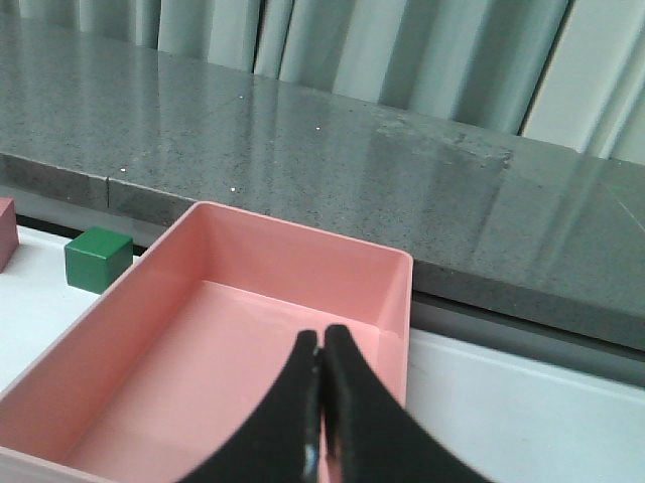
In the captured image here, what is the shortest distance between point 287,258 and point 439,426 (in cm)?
22.5

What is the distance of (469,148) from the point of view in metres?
0.935

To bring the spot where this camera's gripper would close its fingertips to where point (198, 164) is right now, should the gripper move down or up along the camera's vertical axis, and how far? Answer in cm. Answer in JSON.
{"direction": "up", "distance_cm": 11.6}

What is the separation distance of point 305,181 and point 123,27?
2.601 ft

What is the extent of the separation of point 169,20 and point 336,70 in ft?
1.275

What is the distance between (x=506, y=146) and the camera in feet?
3.275

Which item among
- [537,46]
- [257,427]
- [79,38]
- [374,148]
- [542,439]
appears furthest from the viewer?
[79,38]

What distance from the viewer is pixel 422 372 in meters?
0.523

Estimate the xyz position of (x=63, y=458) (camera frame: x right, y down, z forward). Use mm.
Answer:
(-184, 165, 361)

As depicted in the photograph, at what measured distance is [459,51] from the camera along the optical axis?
3.451ft

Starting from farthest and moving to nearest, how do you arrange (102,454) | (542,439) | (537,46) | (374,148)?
1. (537,46)
2. (374,148)
3. (542,439)
4. (102,454)

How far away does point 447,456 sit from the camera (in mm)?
67

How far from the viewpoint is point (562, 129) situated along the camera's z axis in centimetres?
106.4

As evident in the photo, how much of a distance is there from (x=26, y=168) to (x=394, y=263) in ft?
1.401

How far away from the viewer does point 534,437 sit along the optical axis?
0.476 metres

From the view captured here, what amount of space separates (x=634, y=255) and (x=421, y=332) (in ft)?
1.025

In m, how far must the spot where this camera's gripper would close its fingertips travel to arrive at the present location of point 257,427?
0.044

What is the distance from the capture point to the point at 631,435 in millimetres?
501

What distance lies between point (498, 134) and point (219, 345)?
0.815 meters

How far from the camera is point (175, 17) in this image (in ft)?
3.681

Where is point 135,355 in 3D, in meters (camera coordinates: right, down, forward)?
(-0.165, 0.113, 0.448)

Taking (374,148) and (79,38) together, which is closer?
(374,148)

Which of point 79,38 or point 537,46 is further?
point 79,38

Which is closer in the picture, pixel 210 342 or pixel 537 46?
pixel 210 342

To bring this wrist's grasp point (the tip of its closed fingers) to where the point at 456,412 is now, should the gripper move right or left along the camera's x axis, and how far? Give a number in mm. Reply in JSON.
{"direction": "right", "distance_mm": 130}

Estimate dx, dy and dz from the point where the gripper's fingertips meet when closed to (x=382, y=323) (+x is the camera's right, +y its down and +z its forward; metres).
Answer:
(0.067, 0.072, 0.436)

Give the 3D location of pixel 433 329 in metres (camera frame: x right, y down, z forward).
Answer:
(0.134, 0.117, 0.582)
